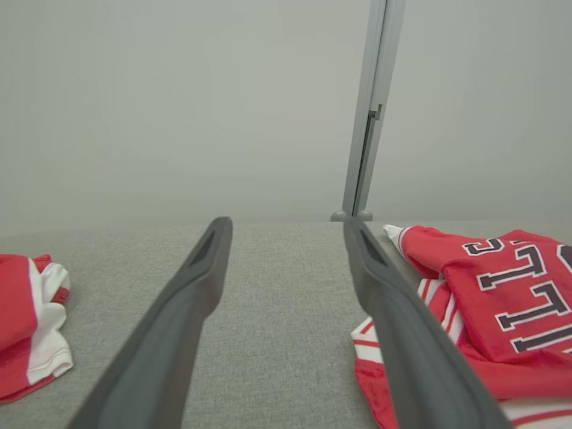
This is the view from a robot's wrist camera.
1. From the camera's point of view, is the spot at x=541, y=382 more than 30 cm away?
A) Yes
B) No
B
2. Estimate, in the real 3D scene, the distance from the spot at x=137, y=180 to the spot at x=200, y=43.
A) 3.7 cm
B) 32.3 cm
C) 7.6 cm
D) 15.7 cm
B
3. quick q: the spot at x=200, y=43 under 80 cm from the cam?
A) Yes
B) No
A
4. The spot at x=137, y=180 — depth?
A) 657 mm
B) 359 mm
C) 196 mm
A
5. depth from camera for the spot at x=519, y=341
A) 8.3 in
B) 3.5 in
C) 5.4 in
A
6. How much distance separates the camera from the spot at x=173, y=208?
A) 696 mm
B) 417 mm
A
